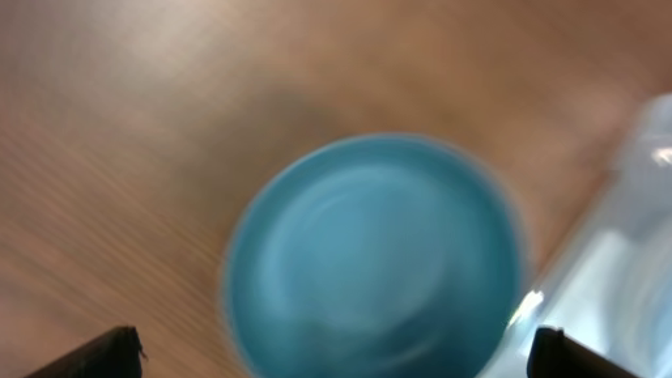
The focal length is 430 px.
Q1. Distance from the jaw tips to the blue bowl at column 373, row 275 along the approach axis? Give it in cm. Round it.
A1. Only counting the approach direction, the blue bowl is forward of the fingertip plane by 19 cm.

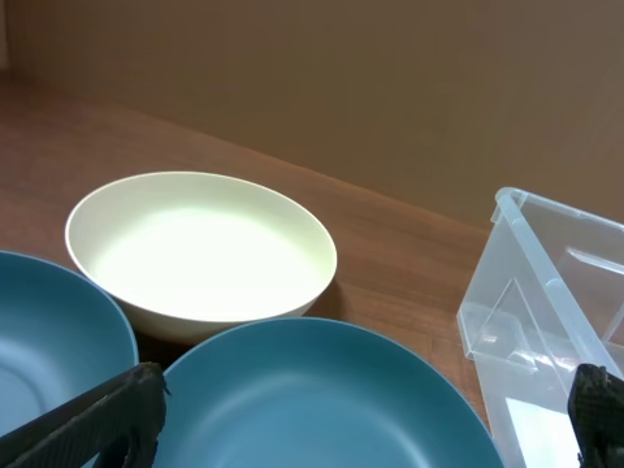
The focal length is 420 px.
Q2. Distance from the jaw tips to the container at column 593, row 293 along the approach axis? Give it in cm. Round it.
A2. Only counting the approach direction, the container at column 593, row 293 is forward of the fingertip plane by 30 cm.

